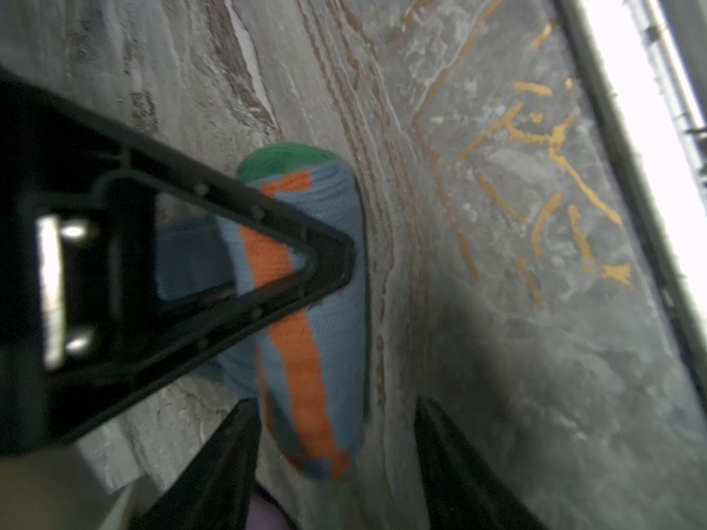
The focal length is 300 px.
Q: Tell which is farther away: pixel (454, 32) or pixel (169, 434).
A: Pixel (169, 434).
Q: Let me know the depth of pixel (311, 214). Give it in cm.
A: Approx. 9.1 cm.
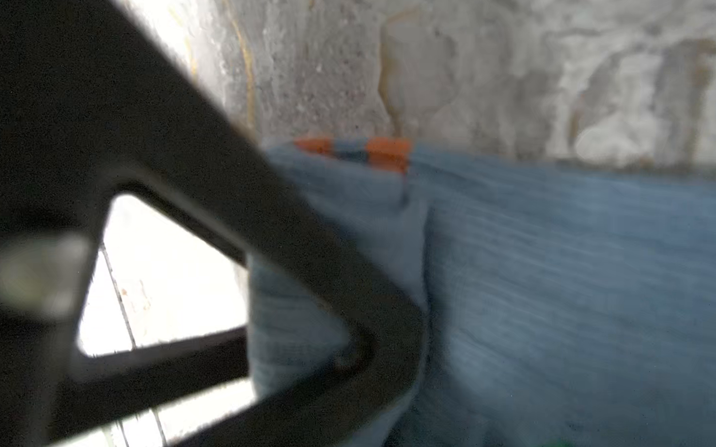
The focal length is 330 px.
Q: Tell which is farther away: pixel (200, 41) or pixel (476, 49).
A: Pixel (200, 41).
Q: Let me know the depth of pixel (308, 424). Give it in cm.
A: Approx. 5.6 cm.
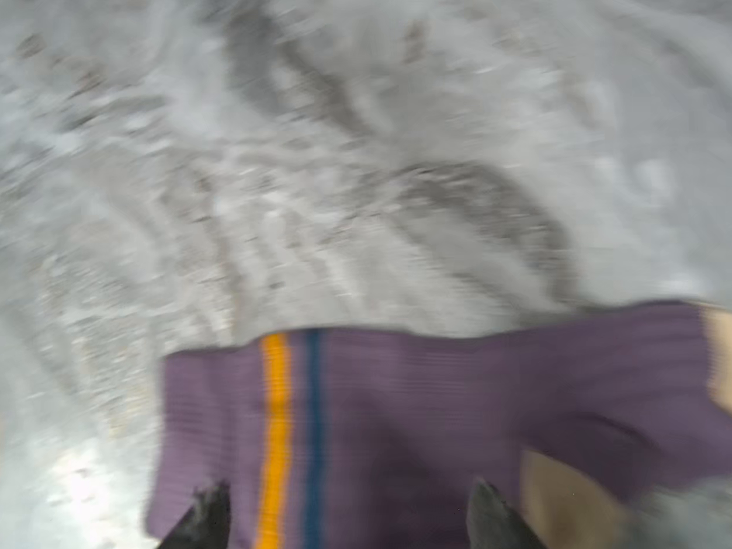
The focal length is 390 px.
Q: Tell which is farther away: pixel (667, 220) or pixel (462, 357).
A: Pixel (667, 220).
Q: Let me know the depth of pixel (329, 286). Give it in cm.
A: Approx. 21.4 cm.
